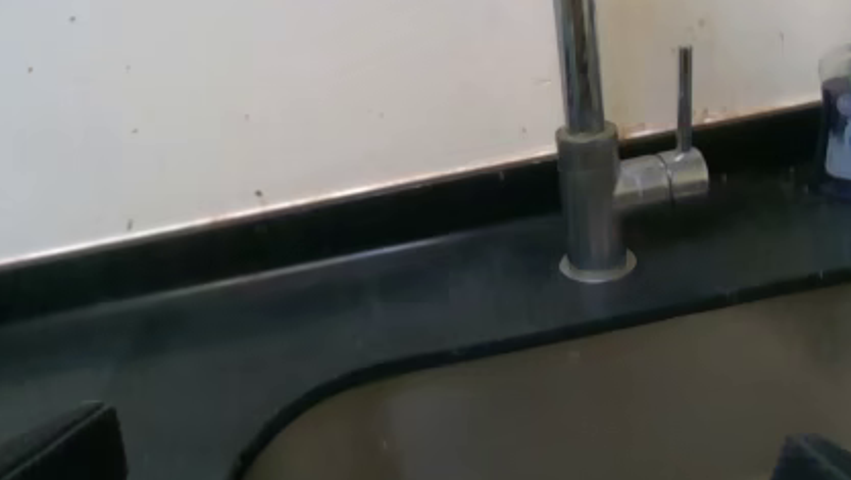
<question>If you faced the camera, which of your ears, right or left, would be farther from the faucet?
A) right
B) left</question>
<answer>A</answer>
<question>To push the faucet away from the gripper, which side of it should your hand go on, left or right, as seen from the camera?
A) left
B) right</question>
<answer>A</answer>
